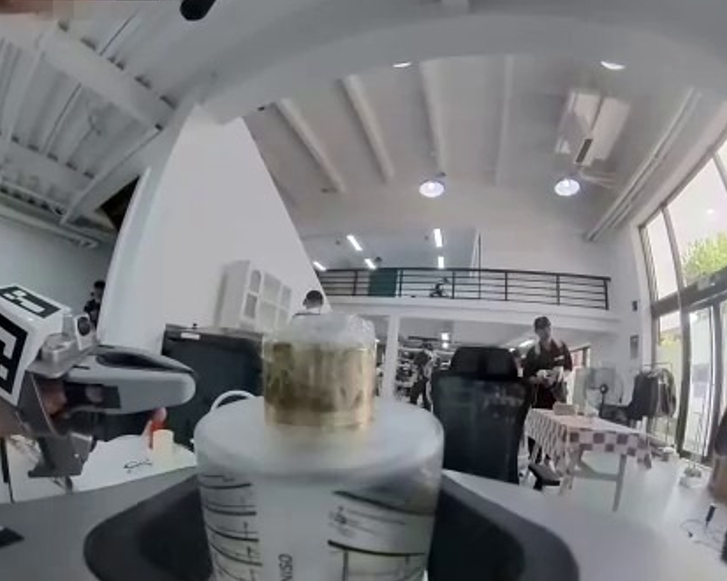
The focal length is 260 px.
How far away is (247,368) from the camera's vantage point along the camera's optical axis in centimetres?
114.0

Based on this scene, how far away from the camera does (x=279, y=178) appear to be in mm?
6811

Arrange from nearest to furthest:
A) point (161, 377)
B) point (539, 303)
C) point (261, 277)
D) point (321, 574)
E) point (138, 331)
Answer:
point (321, 574)
point (161, 377)
point (138, 331)
point (261, 277)
point (539, 303)

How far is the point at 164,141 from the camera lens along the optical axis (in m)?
1.284

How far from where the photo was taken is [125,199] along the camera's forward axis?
7.577 feet

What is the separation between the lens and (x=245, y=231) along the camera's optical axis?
9.663ft

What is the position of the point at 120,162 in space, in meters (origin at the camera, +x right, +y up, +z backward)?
(-2.001, 1.208, -1.663)

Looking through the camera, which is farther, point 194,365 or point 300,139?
point 300,139

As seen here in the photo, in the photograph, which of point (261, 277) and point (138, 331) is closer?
point (138, 331)

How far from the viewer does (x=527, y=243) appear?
6225 mm

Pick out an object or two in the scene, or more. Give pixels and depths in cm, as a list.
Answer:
- bottle [317, 544]: 4.4 cm

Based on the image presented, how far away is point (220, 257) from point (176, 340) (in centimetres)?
162.7

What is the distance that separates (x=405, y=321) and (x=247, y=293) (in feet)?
16.097

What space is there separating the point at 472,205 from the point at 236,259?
618.9 cm

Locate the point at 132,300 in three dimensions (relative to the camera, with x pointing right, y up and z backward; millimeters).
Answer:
(-1086, -5, -988)

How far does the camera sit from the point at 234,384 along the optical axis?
3.545 feet

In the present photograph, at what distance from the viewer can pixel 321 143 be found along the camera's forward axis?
20.802ft

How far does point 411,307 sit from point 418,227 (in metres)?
2.098
